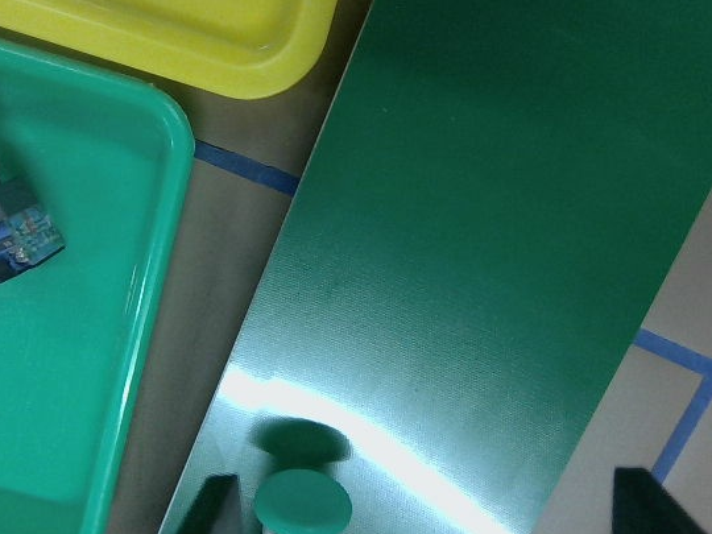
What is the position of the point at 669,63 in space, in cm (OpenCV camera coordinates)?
(11.9, -7.7, 22.8)

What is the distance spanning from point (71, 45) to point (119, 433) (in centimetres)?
18.1

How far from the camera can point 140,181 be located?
303 millimetres

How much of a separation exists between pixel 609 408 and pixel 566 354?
105mm

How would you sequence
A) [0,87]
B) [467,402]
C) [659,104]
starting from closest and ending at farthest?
[659,104], [467,402], [0,87]

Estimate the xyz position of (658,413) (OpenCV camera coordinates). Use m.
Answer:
(0.167, 0.081, 0.332)

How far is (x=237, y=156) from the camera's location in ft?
0.995

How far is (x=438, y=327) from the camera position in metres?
0.250

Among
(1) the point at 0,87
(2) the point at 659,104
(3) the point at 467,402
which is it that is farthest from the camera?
(1) the point at 0,87

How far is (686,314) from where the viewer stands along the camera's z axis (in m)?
0.321

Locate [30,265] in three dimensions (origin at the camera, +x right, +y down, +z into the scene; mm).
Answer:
(-147, -1, 282)

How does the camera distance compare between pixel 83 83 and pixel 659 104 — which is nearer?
pixel 659 104

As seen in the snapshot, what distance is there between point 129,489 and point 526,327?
23.5 cm

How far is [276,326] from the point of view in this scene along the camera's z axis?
0.250m

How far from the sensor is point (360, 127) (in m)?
0.234

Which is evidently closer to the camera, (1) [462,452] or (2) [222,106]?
(1) [462,452]

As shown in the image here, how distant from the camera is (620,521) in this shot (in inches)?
5.48

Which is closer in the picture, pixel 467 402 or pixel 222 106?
pixel 467 402

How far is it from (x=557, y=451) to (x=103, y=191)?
0.243 m

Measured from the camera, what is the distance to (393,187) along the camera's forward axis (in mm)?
239

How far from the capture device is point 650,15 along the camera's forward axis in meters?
0.224

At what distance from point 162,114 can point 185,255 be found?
0.073 meters

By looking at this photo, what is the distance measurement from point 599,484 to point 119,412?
0.855ft
